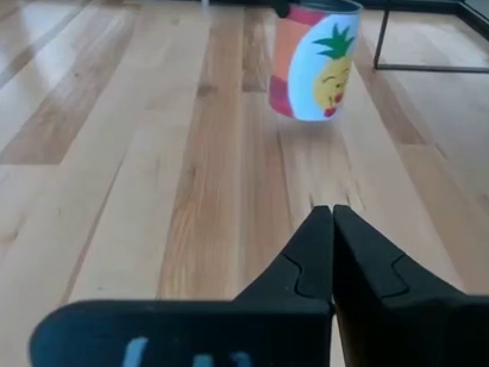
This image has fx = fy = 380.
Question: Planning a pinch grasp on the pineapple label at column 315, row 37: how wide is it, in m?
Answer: 0.061 m.

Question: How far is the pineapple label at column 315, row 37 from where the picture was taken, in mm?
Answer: 274 mm.

